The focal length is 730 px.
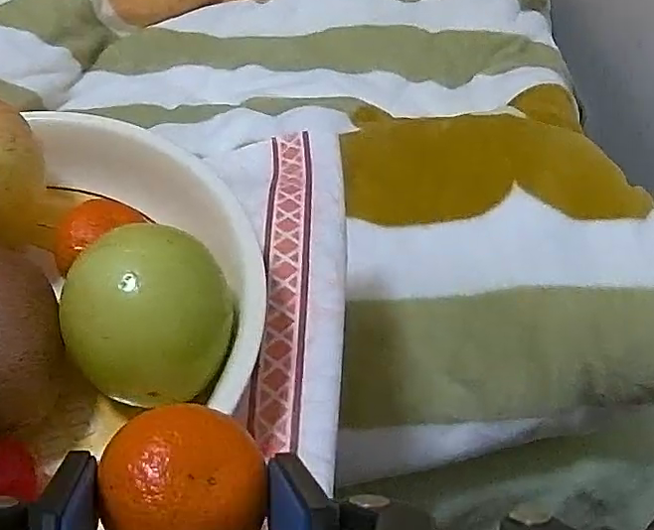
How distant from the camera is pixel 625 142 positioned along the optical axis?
89.7 centimetres

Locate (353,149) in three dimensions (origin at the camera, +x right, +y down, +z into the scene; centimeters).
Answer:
(1.9, -7.9, 50.9)

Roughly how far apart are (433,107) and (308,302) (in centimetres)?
42.6

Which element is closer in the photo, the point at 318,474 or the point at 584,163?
the point at 318,474

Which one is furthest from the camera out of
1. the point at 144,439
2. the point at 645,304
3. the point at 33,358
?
the point at 645,304

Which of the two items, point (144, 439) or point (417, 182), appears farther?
point (417, 182)

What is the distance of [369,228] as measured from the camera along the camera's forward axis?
45.0 cm

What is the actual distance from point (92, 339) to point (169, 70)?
0.544 metres

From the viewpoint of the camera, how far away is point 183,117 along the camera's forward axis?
0.619 meters

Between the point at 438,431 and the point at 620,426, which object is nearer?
the point at 438,431

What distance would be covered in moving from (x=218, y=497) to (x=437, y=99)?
576 millimetres

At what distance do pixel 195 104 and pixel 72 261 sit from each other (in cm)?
44.2

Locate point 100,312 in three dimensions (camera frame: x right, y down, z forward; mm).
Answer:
(-64, 13, 206)

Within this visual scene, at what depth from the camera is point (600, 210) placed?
43.2cm

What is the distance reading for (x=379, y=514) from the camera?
0.101 m

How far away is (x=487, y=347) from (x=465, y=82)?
0.341 metres

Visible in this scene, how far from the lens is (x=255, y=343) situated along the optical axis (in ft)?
0.718

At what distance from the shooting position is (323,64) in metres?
0.693

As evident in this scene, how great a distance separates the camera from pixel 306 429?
22.7 centimetres

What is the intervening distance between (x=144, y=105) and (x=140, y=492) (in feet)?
1.891

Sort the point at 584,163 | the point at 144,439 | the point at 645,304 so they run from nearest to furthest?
the point at 144,439
the point at 645,304
the point at 584,163

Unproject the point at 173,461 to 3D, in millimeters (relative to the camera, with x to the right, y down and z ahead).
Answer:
(-27, 35, 128)

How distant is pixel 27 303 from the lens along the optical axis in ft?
0.690
